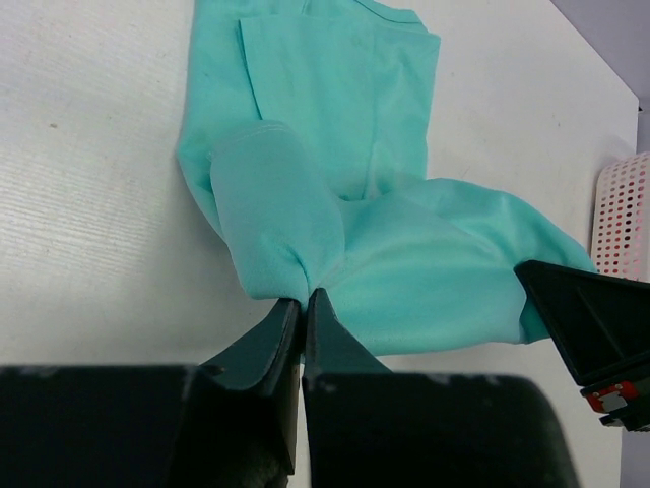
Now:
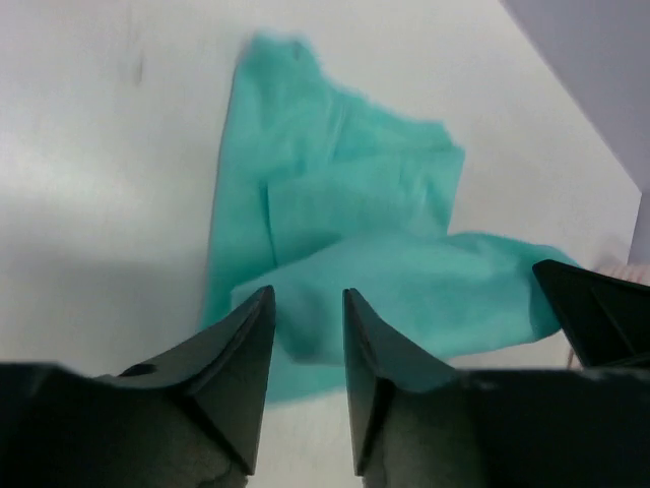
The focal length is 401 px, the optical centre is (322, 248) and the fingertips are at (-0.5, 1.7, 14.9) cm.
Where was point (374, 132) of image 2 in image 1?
[341, 3]
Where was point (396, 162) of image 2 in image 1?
[369, 30]
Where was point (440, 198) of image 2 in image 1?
[418, 73]
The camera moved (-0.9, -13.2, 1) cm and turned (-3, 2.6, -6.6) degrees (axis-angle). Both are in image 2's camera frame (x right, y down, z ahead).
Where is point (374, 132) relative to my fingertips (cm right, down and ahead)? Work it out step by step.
In image 1: (341, 3)
Lens distortion: small
Corrected for the turn = (341, 3) rotated by (3, -2.6, 6.6) degrees = (353, -23)
Disparity in y = -23 - 132 = -155 px
Pixels from centre = -23 - 248 = -271 px
Depth = (focal length * move down - pixels from centre * move ahead) / disparity = (401 * (-13.2) - (-271) * 1) / (-155) = (-5293.2 - (-271)) / (-155) = -5022.2 / (-155) = 32.4 cm
Right of the camera = (x - centre x) * depth / focal length = (374 - 322) * 32.4 / 401 = 4.2 cm
Down from the camera = (y - centre y) * depth / focal length = (132 - 248) * 32.4 / 401 = -9.4 cm
From the fingertips = (right, down, depth) - fingertips = (4.2, -9.4, 32.4) - (-0.5, 1.7, 14.9) = (4.7, -11.1, 17.5) cm
Between the fingers? no
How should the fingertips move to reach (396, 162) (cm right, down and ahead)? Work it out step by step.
In image 1: (369, 30)
Lens distortion: small
Corrected for the turn = (369, 30) rotated by (3, -2.6, 6.6) degrees = (378, 9)
Disparity in y = 9 - 162 = -153 px
Pixels from centre = 9 - 248 = -239 px
Depth = (focal length * move down - pixels from centre * move ahead) / disparity = (401 * (-13.2) - (-239) * 1) / (-153) = (-5293.2 - (-239)) / (-153) = -5054.2 / (-153) = 33.0 cm
Right of the camera = (x - centre x) * depth / focal length = (396 - 322) * 33.0 / 401 = 6.1 cm
Down from the camera = (y - centre y) * depth / focal length = (162 - 248) * 33.0 / 401 = -7.1 cm
From the fingertips = (right, down, depth) - fingertips = (6.1, -7.1, 33.0) - (-0.5, 1.7, 14.9) = (6.6, -8.8, 18.1) cm
Between the fingers? no
